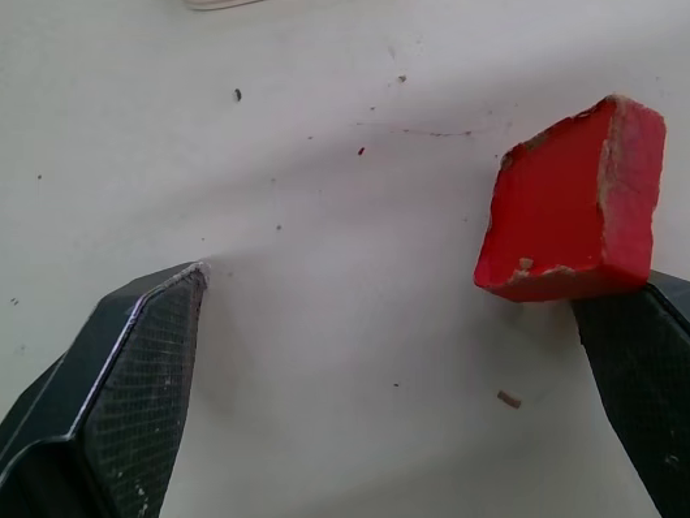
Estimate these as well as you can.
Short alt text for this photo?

Worn block near a robot gripper

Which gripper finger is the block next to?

The right finger

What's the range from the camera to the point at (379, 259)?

105 millimetres

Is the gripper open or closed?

Open

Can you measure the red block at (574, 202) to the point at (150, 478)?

74 millimetres

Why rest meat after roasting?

Resting lets the meat hold on to more of its juices when it is cut.

